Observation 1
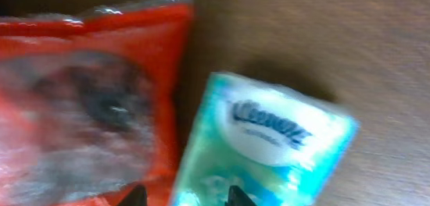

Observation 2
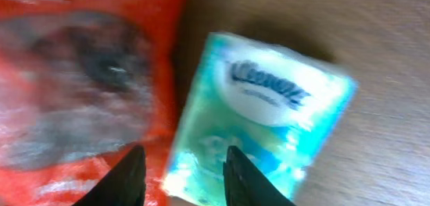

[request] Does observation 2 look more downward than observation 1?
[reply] Yes
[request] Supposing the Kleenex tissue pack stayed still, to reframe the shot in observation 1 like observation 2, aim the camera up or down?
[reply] Down
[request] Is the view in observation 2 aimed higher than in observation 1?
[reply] No
